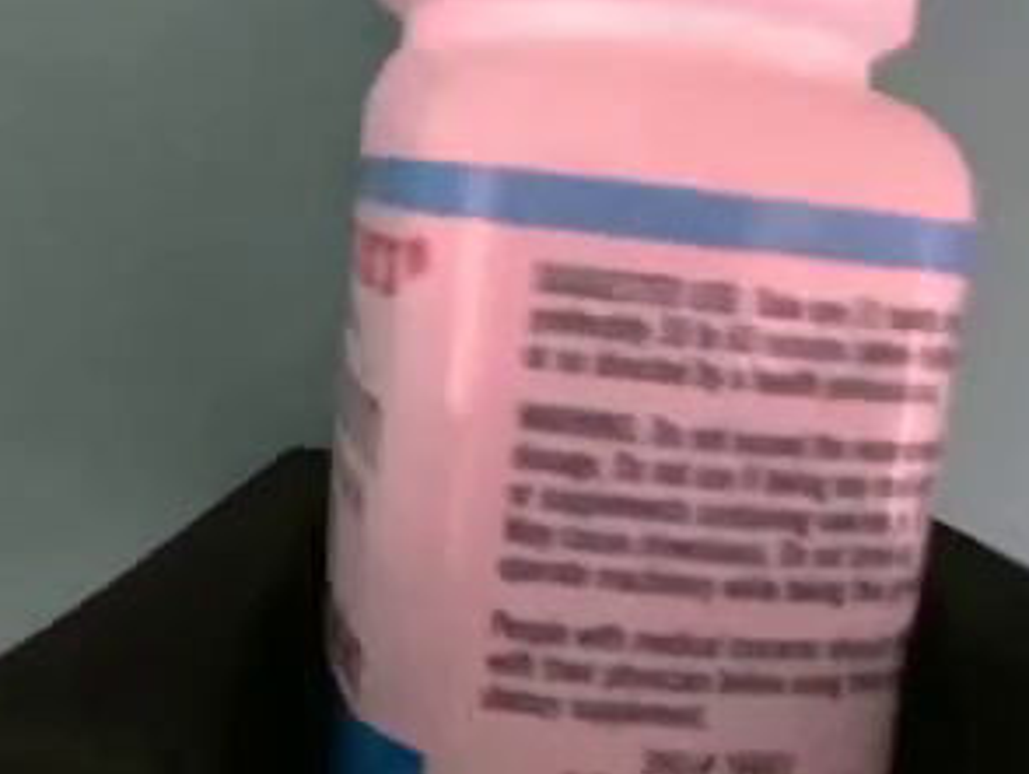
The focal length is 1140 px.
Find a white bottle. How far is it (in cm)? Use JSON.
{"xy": [645, 358], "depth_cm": 6.5}
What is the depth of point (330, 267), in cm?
11.0
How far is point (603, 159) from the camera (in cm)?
6.5
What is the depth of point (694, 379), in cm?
6.5
